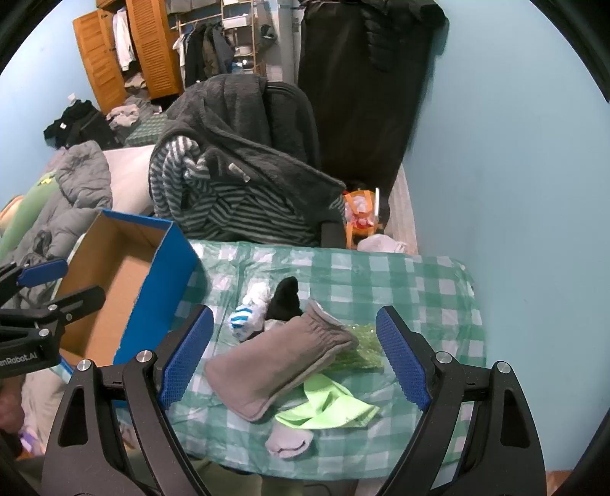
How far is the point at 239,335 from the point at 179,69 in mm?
2423

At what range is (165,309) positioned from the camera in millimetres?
331

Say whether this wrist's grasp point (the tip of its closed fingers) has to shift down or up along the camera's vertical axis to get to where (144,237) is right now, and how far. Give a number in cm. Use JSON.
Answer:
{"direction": "up", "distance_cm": 5.7}

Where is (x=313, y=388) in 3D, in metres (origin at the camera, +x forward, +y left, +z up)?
(0.289, -0.026, -0.198)

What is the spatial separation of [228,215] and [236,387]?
1.499ft

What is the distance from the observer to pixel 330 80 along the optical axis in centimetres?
73.0

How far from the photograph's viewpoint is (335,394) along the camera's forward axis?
0.285 m

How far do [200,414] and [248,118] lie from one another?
601 millimetres

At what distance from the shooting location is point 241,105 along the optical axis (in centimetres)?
47.2

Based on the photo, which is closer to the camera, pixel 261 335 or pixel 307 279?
pixel 261 335

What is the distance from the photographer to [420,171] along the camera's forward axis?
0.759 meters

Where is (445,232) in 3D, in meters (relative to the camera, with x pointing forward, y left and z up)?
(0.550, -0.412, 0.039)

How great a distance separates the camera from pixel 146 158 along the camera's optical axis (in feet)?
3.501

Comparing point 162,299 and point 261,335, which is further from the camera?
point 162,299

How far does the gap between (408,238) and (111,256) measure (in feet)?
3.154

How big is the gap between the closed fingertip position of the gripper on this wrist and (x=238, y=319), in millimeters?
205

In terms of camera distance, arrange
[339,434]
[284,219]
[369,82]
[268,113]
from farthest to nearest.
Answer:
1. [369,82]
2. [284,219]
3. [268,113]
4. [339,434]

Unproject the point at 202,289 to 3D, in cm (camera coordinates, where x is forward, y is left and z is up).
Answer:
(38.9, 16.3, -7.4)

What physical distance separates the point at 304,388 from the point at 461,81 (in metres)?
0.780

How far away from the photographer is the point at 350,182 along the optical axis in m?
1.138

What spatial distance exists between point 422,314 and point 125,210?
3.804ft

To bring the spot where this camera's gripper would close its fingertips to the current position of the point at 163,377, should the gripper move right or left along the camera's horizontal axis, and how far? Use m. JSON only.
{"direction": "left", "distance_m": 0.046}

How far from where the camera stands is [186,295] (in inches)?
15.06

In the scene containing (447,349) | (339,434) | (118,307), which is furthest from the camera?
(118,307)

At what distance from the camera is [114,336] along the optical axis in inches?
13.05

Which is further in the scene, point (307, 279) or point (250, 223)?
point (250, 223)

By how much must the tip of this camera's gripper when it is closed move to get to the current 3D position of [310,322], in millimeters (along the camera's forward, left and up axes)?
(142, -17, -53)
